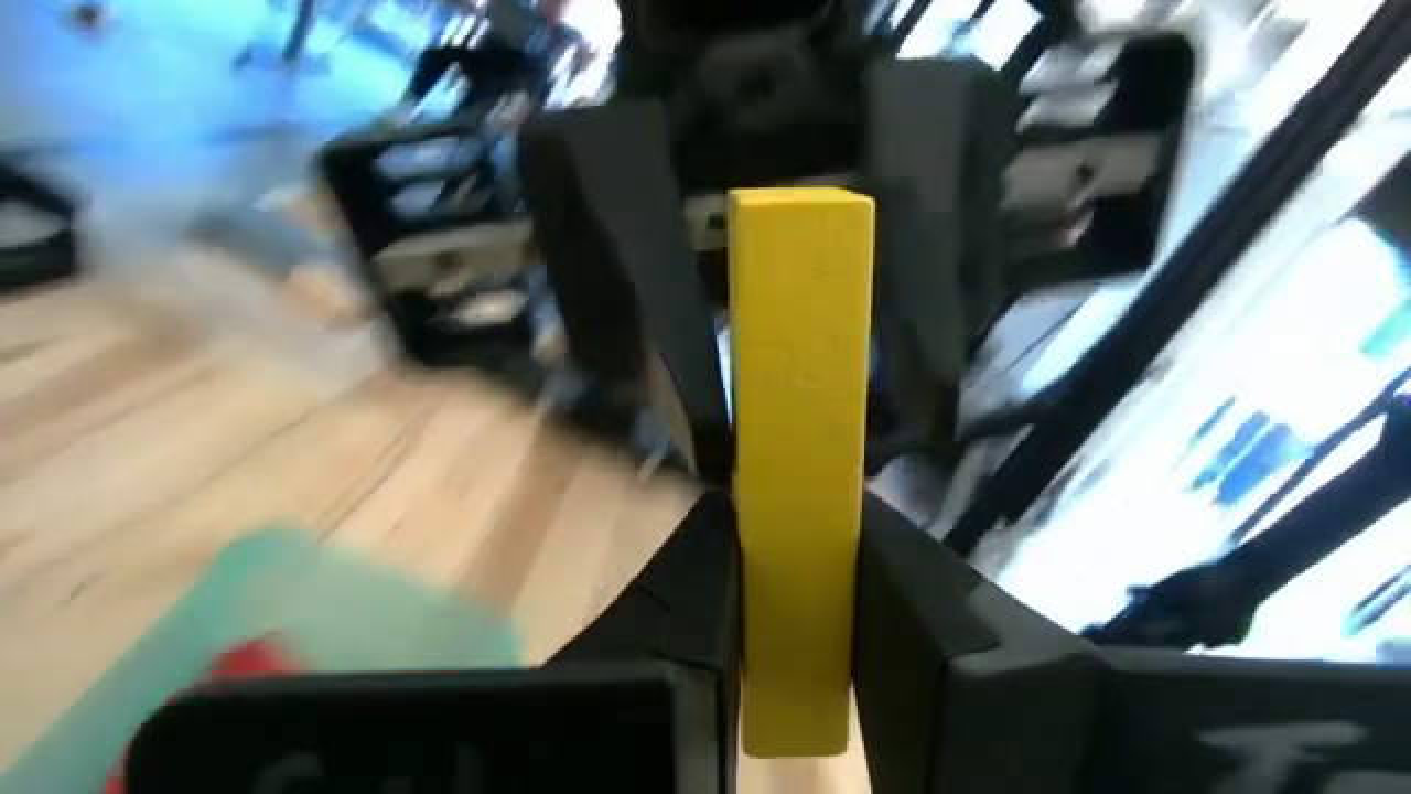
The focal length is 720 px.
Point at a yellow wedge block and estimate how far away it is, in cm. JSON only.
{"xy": [801, 228], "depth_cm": 7.7}
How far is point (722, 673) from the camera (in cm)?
6.4
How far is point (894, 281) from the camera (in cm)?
11.0
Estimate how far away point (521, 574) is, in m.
0.465
